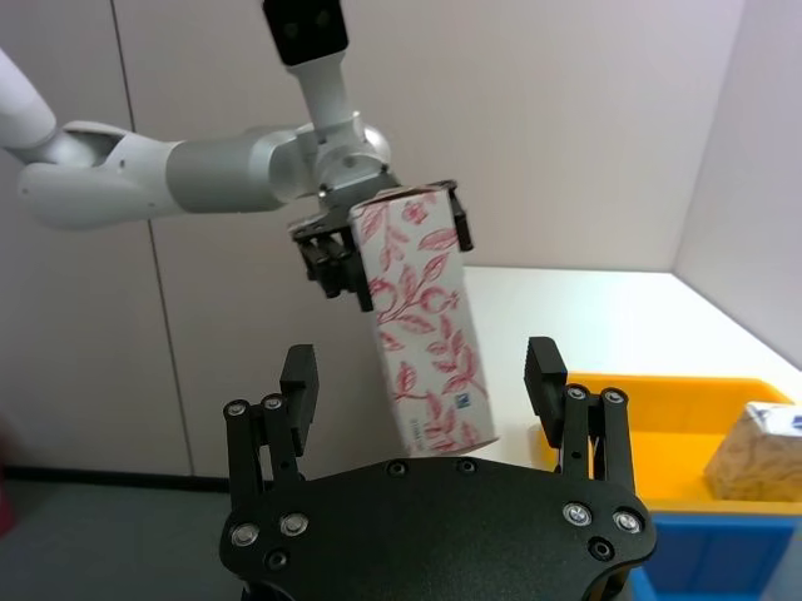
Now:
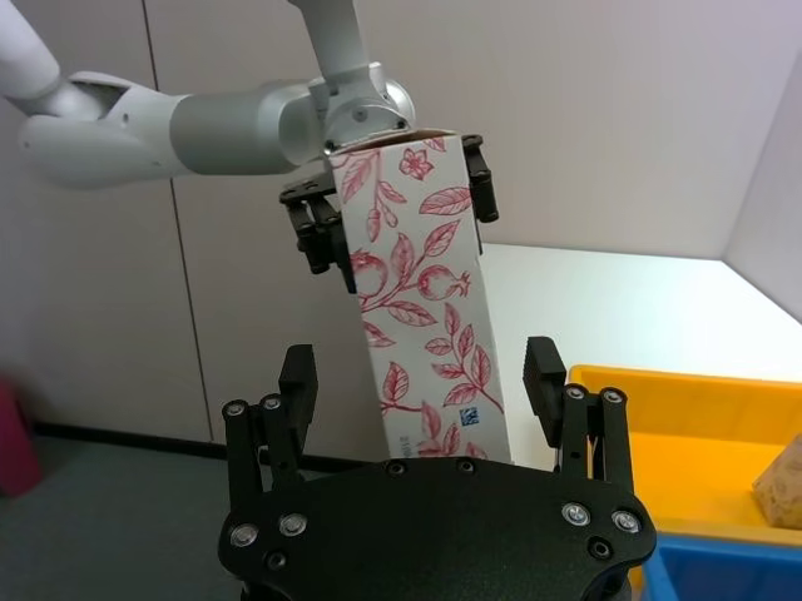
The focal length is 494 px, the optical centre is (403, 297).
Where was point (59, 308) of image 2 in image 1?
[32, 347]
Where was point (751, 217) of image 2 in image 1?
[693, 232]
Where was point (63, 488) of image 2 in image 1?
[37, 533]
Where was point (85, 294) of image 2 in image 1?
[60, 332]
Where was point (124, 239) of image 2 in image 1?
[101, 275]
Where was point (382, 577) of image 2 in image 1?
on the gripper
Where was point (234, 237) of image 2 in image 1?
[213, 269]
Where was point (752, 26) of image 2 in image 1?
[680, 66]
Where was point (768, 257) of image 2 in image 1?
[710, 268]
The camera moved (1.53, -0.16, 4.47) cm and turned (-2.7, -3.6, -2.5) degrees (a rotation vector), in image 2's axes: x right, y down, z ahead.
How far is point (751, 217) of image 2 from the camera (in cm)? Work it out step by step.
Same point in image 1: (693, 232)
Lens distortion: small
Without the rotation = (693, 232) rotated by (2.7, 3.6, 2.5) degrees = (742, 219)
Disparity in x = 742 − 751 = -9 px, too small to triangulate
Depth by eye ≈ 79.9 cm
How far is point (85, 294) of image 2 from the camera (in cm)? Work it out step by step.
Same point in image 1: (60, 332)
Lens distortion: small
Without the rotation = (60, 332) rotated by (2.7, 3.6, 2.5) degrees = (104, 294)
Disparity in x = 104 − 85 = 19 px
Pixels from centre = 104 − 403 = -299 px
Depth = (focal length × move right − pixels from centre × move ahead) / disparity = (494 × 1.53 − (-299) × 4.47) / 19 = (755.82 − (-1336.53)) / 19 = 2092.35 / 19 = 110.1 cm
